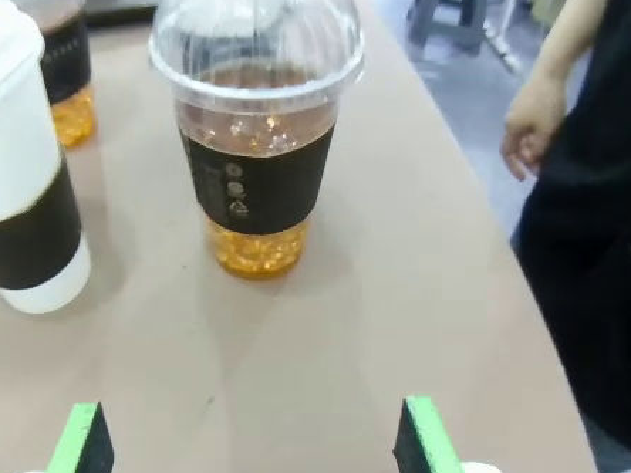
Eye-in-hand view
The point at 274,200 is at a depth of 0.242 meters.
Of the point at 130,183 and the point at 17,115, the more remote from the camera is the point at 130,183.
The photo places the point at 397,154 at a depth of 0.388 meters.
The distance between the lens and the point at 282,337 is 0.282 meters.
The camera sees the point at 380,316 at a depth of 0.296 meters.
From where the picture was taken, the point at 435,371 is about 0.276 meters away.
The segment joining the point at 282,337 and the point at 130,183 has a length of 0.160 meters.
